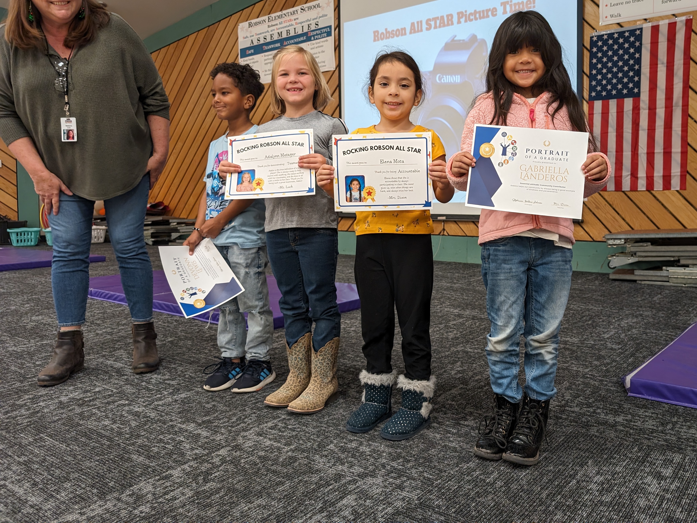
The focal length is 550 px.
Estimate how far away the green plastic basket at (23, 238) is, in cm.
685.2
